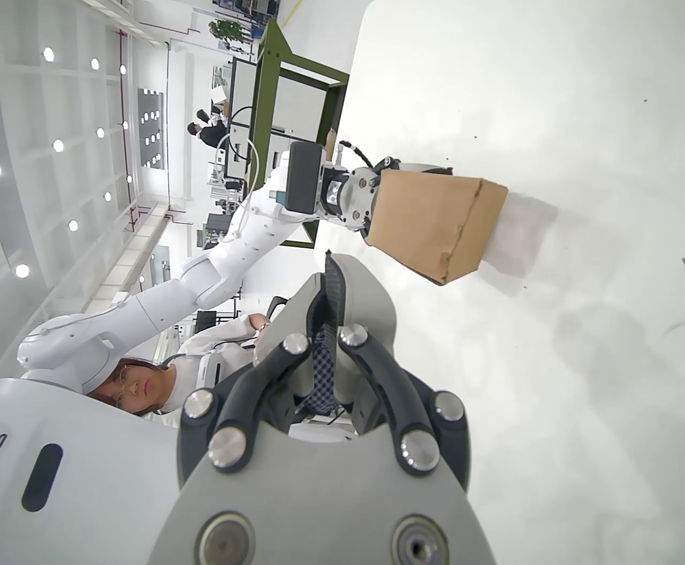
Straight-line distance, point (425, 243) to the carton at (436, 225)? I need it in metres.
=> 0.017
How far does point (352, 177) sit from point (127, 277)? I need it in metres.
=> 5.989
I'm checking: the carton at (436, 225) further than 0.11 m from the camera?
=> Yes.
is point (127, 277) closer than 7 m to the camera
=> Yes.
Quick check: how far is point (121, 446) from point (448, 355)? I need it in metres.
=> 0.435
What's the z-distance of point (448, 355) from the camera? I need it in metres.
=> 0.309
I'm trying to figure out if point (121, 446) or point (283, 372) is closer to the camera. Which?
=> point (283, 372)
